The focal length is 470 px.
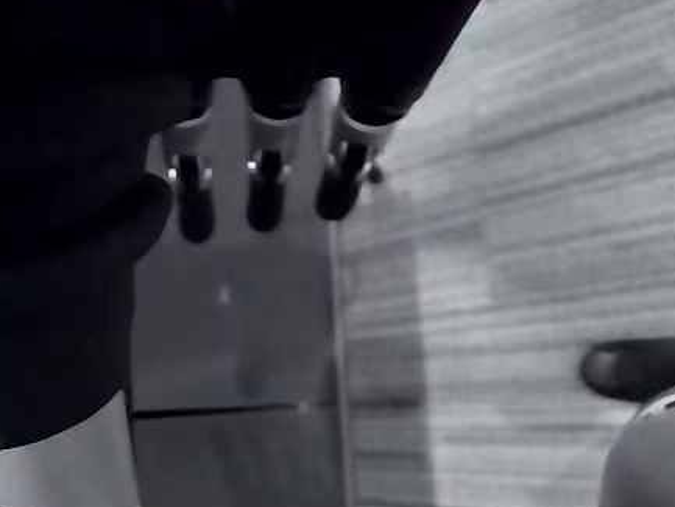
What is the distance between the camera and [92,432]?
0.060 metres

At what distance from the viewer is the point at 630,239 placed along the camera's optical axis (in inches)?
21.49

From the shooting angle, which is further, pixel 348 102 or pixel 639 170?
pixel 639 170

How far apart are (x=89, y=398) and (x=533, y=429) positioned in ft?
1.938

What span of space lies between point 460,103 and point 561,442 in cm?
43.9

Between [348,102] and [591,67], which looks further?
[591,67]

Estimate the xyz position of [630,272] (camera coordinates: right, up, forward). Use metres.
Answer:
(0.306, -0.022, 0.540)

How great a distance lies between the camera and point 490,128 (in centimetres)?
64.9

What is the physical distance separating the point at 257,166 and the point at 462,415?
55.2 cm

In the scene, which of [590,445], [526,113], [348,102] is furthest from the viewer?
[526,113]

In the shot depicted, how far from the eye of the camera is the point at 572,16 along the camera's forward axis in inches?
24.47

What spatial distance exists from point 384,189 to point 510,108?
0.186m

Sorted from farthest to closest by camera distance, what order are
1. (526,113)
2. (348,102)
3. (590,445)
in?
(526,113) → (590,445) → (348,102)

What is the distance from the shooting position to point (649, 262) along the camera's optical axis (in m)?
0.533

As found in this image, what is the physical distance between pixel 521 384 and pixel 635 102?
13.05 inches

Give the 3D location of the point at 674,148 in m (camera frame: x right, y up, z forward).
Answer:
(0.342, 0.105, 0.542)

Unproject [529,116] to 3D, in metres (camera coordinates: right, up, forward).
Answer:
(0.230, 0.165, 0.626)

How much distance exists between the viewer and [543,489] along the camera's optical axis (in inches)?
21.27

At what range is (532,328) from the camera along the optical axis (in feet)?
1.896

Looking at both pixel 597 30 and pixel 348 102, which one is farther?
pixel 597 30

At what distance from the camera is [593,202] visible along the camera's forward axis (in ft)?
1.873

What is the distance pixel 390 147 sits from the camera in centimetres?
72.5

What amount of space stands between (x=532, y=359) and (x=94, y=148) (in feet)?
1.960
